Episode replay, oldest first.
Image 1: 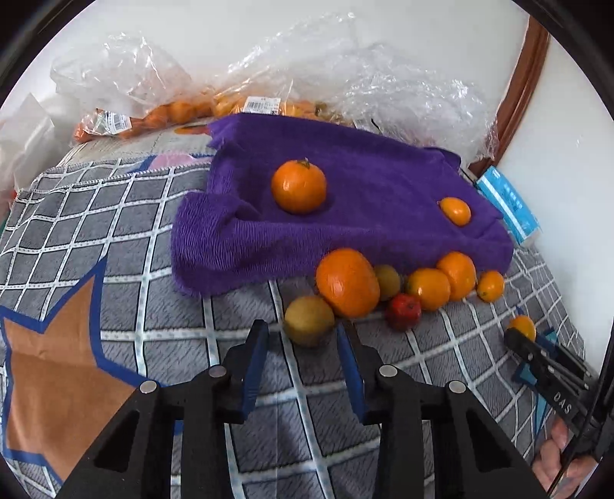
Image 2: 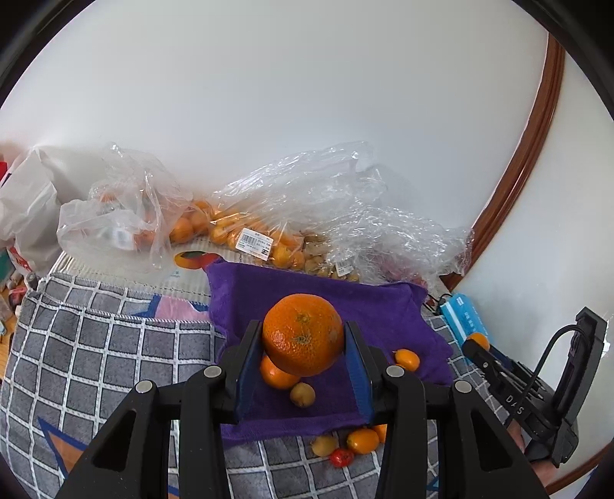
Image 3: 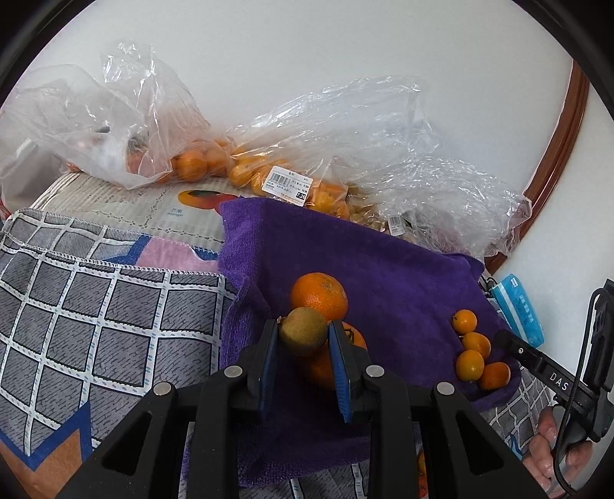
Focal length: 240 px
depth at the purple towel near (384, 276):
25.3cm
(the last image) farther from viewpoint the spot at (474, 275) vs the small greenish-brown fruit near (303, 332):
the spot at (474, 275)
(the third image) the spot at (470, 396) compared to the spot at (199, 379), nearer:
the spot at (199, 379)
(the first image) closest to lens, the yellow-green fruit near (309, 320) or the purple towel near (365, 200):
the yellow-green fruit
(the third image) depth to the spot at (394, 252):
26.5cm
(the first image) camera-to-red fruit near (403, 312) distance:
13.5cm
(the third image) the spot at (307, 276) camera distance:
16.2cm
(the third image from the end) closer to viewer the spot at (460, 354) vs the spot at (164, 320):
the spot at (164, 320)
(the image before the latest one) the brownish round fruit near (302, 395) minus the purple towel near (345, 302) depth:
-16.0cm
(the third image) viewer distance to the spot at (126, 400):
8.5cm
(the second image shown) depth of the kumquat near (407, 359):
30.2cm
